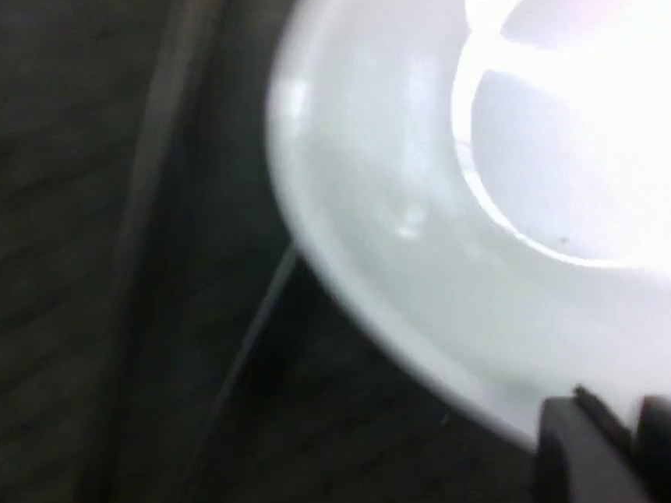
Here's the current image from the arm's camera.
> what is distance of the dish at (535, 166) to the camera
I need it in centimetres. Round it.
15 cm.
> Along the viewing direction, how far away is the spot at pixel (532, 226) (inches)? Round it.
6 in.
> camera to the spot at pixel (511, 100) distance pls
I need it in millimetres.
150 mm.
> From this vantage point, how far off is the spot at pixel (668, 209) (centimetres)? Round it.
15 cm.
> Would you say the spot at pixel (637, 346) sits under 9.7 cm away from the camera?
No.
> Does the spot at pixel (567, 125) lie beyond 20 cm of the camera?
No.
